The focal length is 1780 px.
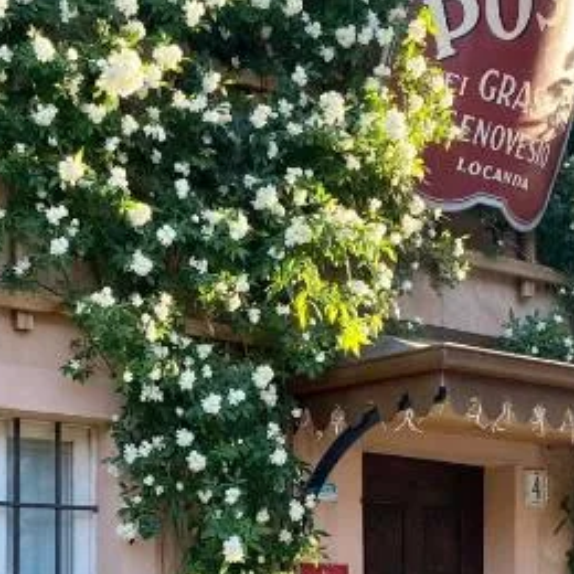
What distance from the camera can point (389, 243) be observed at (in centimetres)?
763

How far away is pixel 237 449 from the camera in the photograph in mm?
7011

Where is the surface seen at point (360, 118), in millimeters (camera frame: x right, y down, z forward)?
(307, -705, 7551)

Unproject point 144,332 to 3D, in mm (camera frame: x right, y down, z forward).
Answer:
(-545, 173, 6805)

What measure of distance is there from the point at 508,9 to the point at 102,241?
265cm

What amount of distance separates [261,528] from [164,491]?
17.1 inches

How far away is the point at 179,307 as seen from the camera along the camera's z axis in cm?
706

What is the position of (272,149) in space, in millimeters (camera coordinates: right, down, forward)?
(-61, -567, 7399)

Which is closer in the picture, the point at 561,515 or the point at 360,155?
the point at 360,155

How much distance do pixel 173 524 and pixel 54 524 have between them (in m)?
0.48

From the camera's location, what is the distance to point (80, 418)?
22.7 ft

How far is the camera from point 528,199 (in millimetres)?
8914

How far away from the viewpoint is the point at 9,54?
6.61m

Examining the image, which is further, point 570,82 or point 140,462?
point 570,82

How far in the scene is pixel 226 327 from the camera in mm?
7312

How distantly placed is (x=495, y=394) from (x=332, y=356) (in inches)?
27.3

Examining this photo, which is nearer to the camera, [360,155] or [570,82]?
[360,155]

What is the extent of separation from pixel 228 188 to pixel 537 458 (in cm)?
259

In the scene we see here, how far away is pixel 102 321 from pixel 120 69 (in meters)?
0.95

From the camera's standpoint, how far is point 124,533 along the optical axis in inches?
270

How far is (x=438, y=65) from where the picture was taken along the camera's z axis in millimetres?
8220
